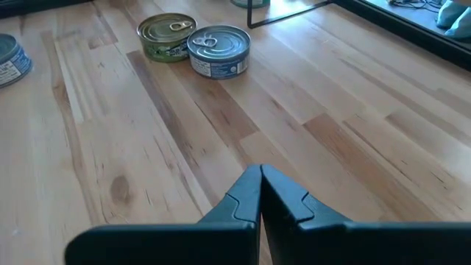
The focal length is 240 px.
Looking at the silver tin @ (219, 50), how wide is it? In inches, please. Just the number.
3.1
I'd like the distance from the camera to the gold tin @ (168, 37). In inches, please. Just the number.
13.1
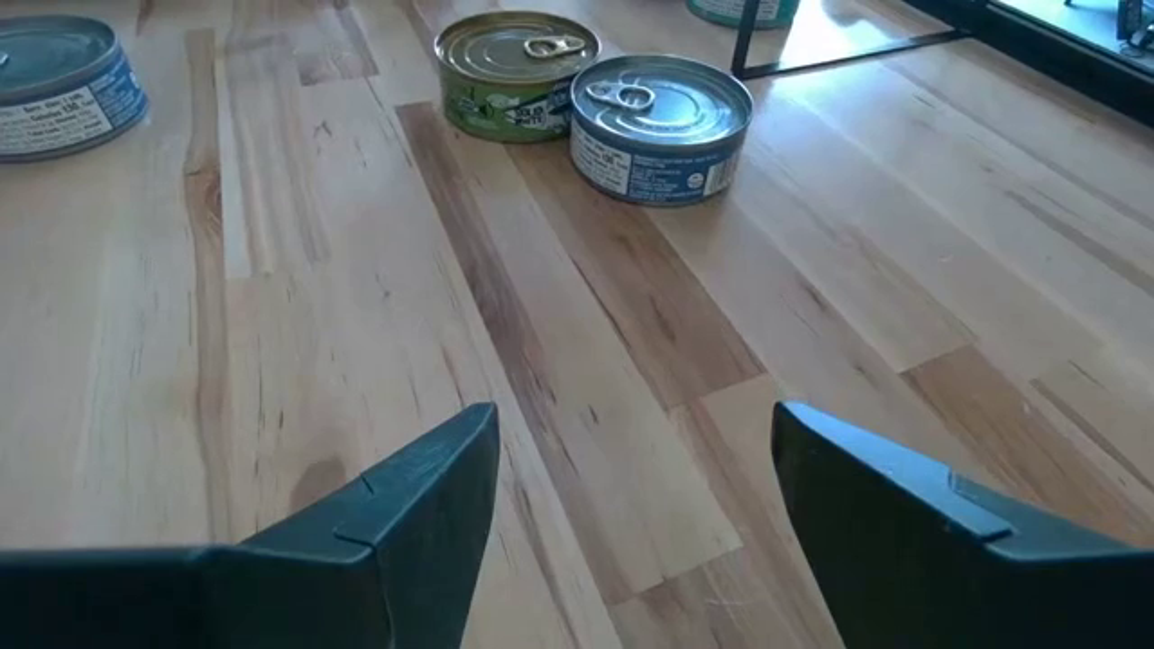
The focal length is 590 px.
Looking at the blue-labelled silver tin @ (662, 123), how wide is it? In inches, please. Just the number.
3.1
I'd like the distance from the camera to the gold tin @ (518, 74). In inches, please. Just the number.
11.3
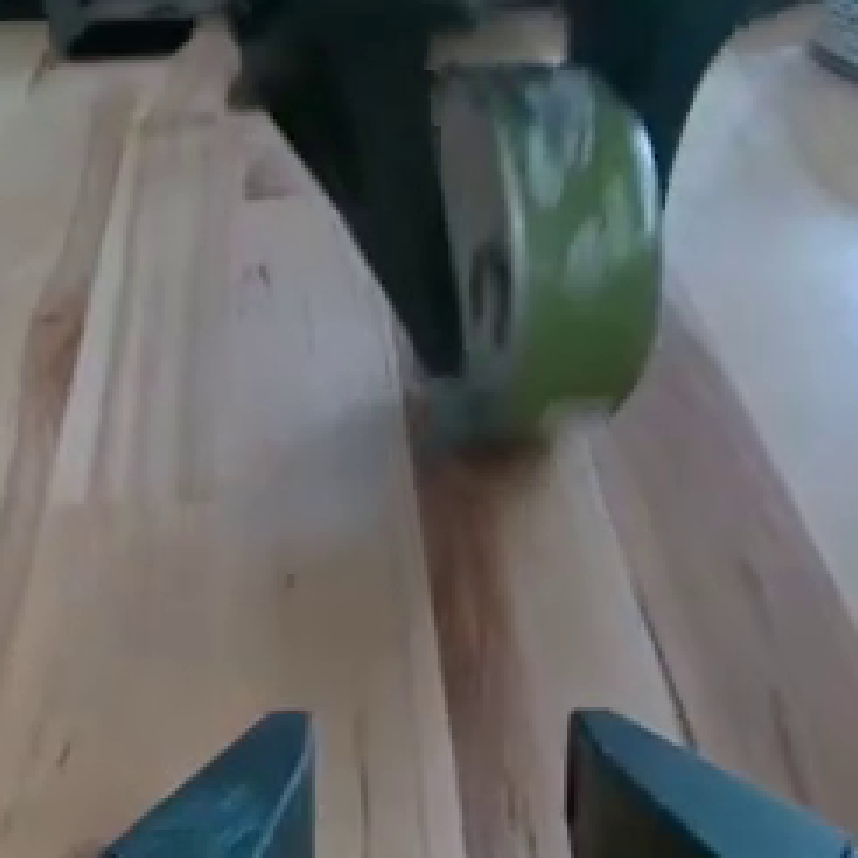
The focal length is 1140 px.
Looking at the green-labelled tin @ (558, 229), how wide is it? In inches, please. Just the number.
1.7
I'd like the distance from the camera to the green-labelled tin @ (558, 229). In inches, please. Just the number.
8.8
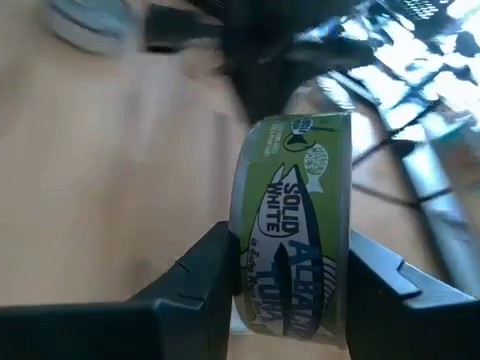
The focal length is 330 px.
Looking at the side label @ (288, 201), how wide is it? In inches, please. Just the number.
1.1
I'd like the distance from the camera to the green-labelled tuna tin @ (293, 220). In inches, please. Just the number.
3.4
